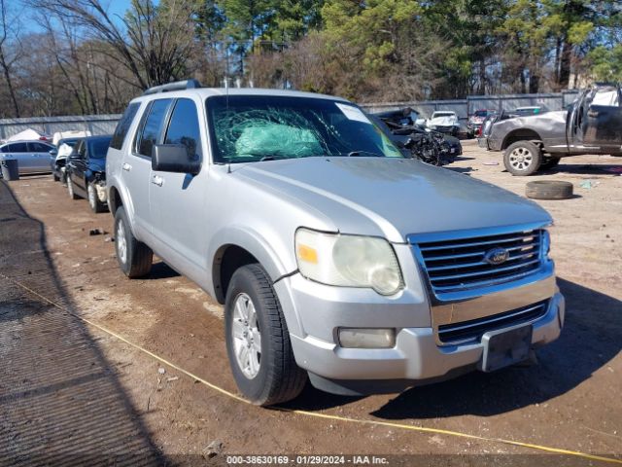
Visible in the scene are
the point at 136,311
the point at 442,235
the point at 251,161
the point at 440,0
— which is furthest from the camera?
the point at 440,0

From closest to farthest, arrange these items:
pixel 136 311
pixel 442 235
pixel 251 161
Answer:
pixel 442 235
pixel 251 161
pixel 136 311

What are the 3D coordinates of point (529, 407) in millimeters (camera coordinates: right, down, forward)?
(1327, 1055, 3195)

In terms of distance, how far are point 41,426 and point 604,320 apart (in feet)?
14.2

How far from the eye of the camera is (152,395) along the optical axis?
3359 mm

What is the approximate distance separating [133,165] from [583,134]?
10.4 metres

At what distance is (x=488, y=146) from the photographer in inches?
548

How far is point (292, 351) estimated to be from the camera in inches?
110

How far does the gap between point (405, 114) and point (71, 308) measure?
49.4 ft

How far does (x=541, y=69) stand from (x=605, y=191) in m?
38.2

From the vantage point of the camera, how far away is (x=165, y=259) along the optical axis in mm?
4484

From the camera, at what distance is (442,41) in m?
38.6

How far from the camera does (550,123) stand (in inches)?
484

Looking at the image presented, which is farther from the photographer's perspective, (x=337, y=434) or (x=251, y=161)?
(x=251, y=161)

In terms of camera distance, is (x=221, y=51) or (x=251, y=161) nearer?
(x=251, y=161)

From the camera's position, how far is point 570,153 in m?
12.3

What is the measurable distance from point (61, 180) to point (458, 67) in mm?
33233

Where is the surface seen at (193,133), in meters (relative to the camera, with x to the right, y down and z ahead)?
(-0.89, -0.75, 3.97)

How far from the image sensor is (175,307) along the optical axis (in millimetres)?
4922

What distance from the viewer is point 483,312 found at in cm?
271

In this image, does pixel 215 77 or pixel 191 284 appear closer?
pixel 191 284

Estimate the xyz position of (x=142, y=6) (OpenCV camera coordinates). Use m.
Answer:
(-9.03, -12.16, 28.16)

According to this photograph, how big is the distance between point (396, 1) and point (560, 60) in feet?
52.8
